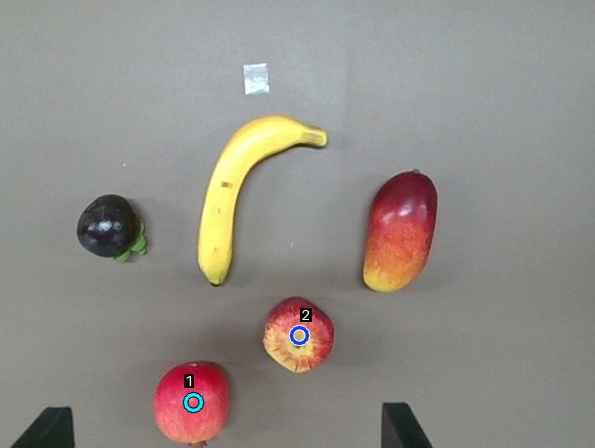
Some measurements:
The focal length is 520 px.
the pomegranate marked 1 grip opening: 7.5 cm
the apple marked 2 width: 6.9 cm
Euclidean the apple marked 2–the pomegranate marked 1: 12.3 cm
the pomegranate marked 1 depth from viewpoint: 50.5 cm
